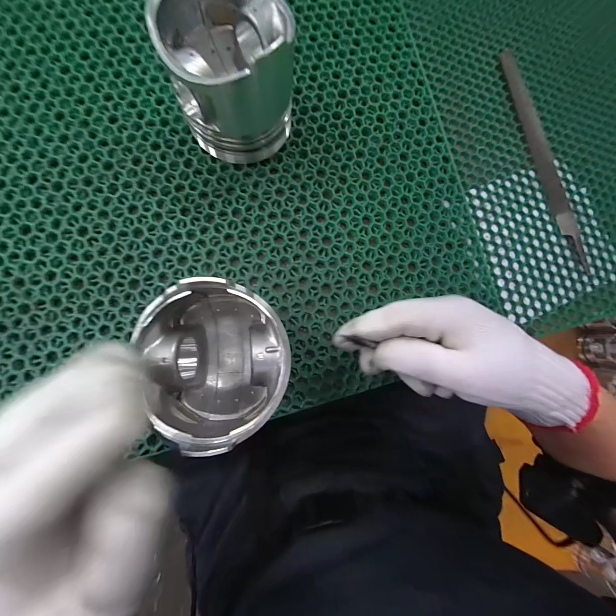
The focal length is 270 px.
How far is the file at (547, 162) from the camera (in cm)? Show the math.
Edges: (505, 51), (585, 272)
True span ≈ 24.2 cm
Span in the image = √((585 − 505)² + (272 − 51)²) = 235 px
Depth = focal length × true span ÷ span in the image = 270 × 24.2 ÷ 235 = 27.8 cm
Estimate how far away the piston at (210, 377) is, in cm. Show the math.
Edges: (210, 276), (210, 456)
True span ≈ 12.4 cm
Span in the image = 456 − 276 = 180 px
Depth = focal length × true span ÷ span in the image = 270 × 12.4 ÷ 180 = 18.6 cm
